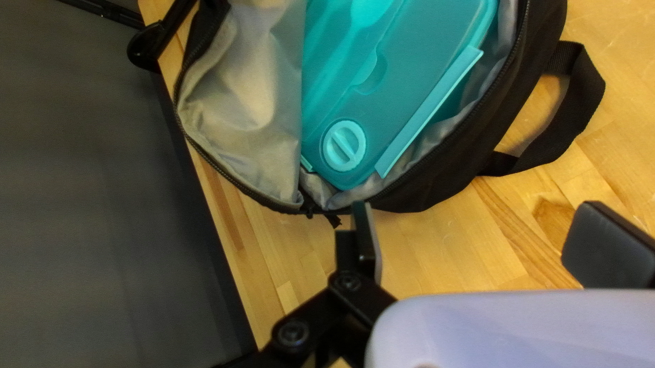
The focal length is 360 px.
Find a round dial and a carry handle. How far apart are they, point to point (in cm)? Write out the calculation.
Round dial: at (343, 145), depth ~ 29.1 cm
Carry handle: at (576, 102), depth ~ 27.6 cm
Gap in the image plane ~ 18.2 cm
Depth gap = 29.1 - 27.6 = 1.5 cm
Straight-line distance = sqrt(gap in the image plane**2 + depth gap**2) = sqrt(18.2**2 + 1.5**2) = 18.3 cm
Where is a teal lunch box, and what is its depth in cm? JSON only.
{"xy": [423, 68], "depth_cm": 25.7}
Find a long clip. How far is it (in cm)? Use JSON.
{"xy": [430, 113], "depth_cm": 24.8}
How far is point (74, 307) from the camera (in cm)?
47.6
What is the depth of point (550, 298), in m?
0.079
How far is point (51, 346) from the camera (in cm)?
44.5
